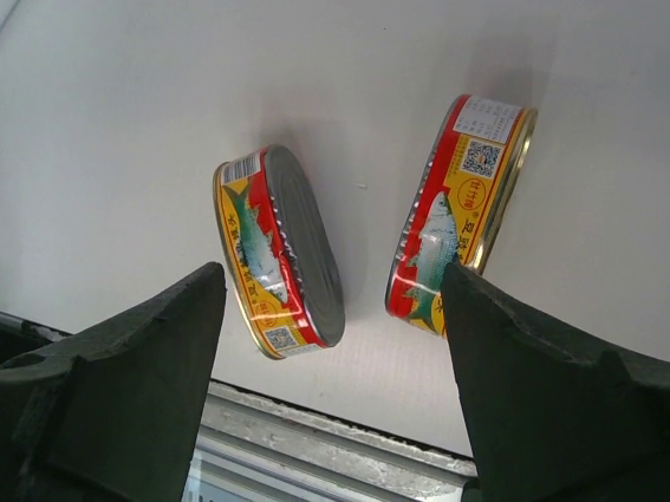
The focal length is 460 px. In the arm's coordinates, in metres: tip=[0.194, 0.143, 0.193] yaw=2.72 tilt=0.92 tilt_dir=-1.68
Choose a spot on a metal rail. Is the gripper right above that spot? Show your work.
Metal rail: at (335, 443)
Where the gripper would land: (410, 240)
Gap right in the image ≈ -0.070 m
Gap up in the image ≈ -0.163 m
Image right, in the arm's axes = (cos(yaw), sin(yaw)) = (cos(2.72), sin(2.72)) = (-0.912, 0.409)
Image up, in the arm's axes = (-sin(yaw), cos(yaw)) = (-0.409, -0.912)
Move = gap right × image right + gap up × image up = -0.070 × (-0.912, 0.409) + (-0.163) × (-0.409, -0.912) = (0.131, 0.120) m
New position = tip + move = (0.194, 0.143) + (0.131, 0.120) = (0.325, 0.263) m
Distance to move = √(0.131² + 0.120²) = 0.178 m
Lined up (within 0.02 m)? 0.178 ≥ 0.02, so no
